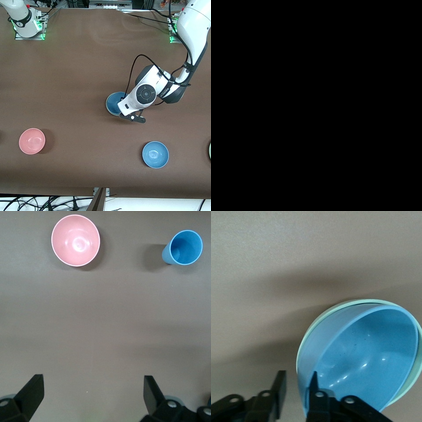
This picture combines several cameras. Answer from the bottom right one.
Prompt: Test item: indicate whether the blue bowl at (x=369, y=349) is located left or right of the gripper.
Response: Right

Prompt: The green bowl at (x=419, y=364): nearer than 3 inches to the end effector's fingertips? Write 1 for yes and 0 for no.
Response: 0

Prompt: Tool tip moves 0.9 inches along its heading. Still short of the blue bowl at (x=369, y=349) afterwards? Write 1 for yes and 0 for no.
Response: 1

